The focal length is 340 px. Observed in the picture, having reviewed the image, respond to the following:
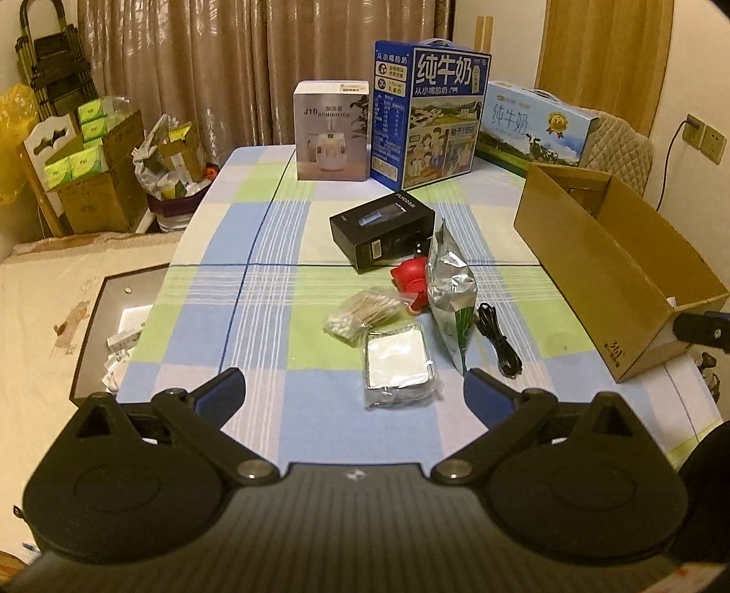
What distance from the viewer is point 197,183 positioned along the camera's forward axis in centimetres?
108.8

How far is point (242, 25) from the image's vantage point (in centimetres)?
113.0

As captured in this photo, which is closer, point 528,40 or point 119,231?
point 528,40

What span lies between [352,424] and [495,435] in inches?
9.79

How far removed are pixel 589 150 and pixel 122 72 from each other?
6.571 feet

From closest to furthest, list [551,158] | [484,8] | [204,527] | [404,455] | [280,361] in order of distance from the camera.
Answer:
[204,527] < [404,455] < [280,361] < [551,158] < [484,8]

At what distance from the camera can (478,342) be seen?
0.375 meters

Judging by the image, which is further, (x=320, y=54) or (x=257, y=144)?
(x=257, y=144)

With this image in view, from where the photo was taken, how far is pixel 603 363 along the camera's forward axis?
0.343 m

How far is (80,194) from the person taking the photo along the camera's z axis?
860 mm

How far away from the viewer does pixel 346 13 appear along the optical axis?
1.166 metres

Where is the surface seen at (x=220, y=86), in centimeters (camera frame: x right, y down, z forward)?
(-65.4, -97.5, 134.0)

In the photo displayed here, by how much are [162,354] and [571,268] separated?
1.766 feet

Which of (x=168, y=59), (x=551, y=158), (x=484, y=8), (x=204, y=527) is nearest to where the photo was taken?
(x=204, y=527)

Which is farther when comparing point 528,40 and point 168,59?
point 168,59

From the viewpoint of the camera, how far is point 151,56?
1.147 meters

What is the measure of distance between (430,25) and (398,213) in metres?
1.280

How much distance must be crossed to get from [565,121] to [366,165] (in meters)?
0.448

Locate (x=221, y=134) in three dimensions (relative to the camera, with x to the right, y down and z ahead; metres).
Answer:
(-0.681, -0.786, 1.514)

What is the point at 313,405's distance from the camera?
0.313m

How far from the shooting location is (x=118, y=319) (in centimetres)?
67.7

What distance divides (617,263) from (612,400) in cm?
34.3

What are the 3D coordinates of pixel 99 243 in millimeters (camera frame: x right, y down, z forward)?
(-888, -157, 930)
